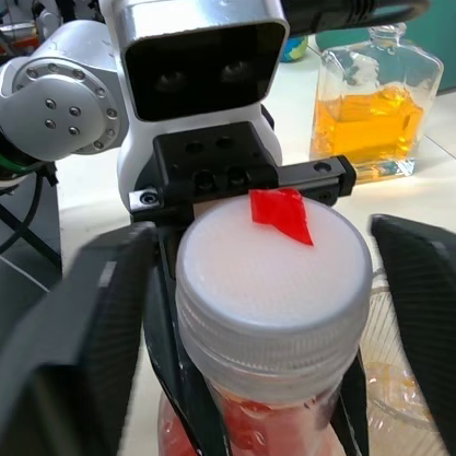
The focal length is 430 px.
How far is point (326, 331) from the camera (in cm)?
8.0
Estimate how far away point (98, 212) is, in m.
0.38
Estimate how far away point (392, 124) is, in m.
0.38
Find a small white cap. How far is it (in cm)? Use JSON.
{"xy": [273, 305], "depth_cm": 8.1}
